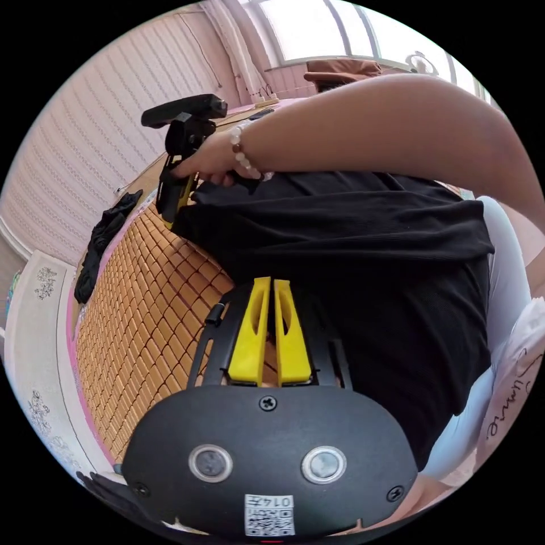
Q: How far from point 364,381 is point 398,314?
(a) 5.0 in
(b) 3.5 in
(c) 10.3 in
(d) 7.2 in
A: b
Q: Compare the depth of point 200,321 and point 375,395; which is closer to the camera?
(a) point 375,395
(b) point 200,321
A: a
Q: Can you tell how far point 158,314 is from the camera?
(a) 2.5 in
(b) 9.9 in
(c) 5.0 in
A: b
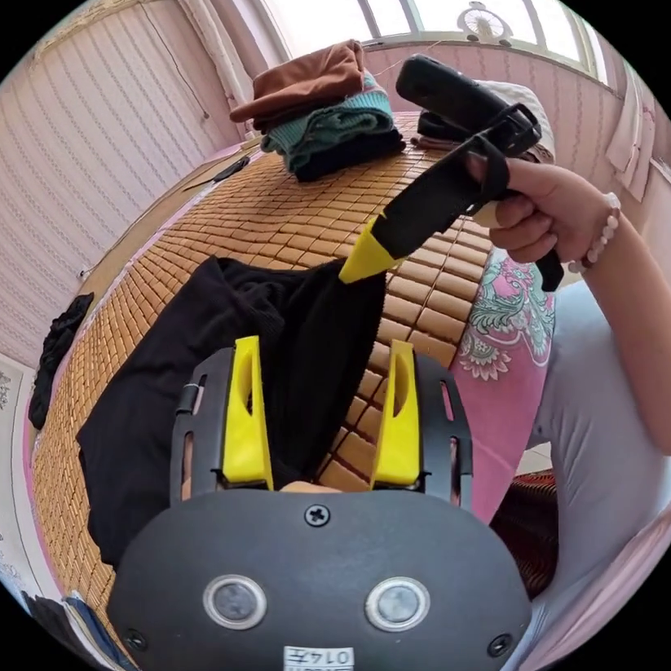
Q: How far from point 294,209 is point 177,160?
(a) 74.6 in
(b) 128.7 in
A: a
Q: Compare the depth of point 496,397 and point 187,212; which is closer to the camera?
(a) point 496,397
(b) point 187,212
A: a
Q: Can you tell how far point 484,373 is from the camera?
(a) 3.1 in
(b) 6.7 in
A: b
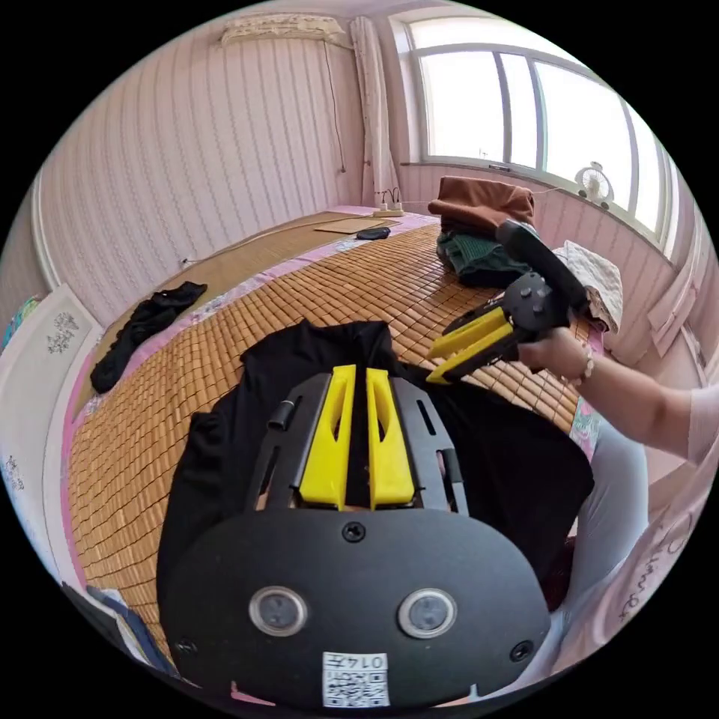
Q: How far from point 291,210 is point 217,201?
(a) 13.7 in
(b) 25.9 in
(c) 49.2 in
A: b
Q: Compare the depth of point 291,210 and point 217,201; which is closer to the camera?
(a) point 291,210
(b) point 217,201
A: b
Q: Can you tell how far point 407,275 is from the camera?
(a) 6.8 in
(b) 24.3 in
(c) 12.9 in
(d) 46.0 in
A: b
